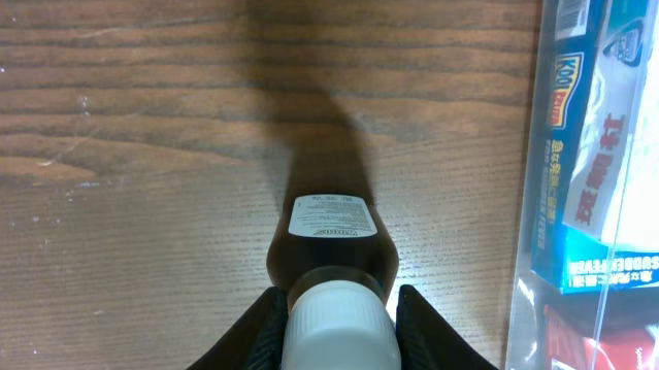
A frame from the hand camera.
estimated depth of pixel <536, 299>	19.6 cm
distance from camera to pixel <275, 98>	17.3 cm
pixel <268, 92> distance from lens	17.2 cm
estimated 3D distance, pixel <268, 92> to pixel <536, 299>	19.5 cm
pixel <632, 155> camera range	12.9 cm
sensor-to-pixel <32, 136> distance	17.3 cm
viewer distance to pixel <385, 126>	17.8 cm
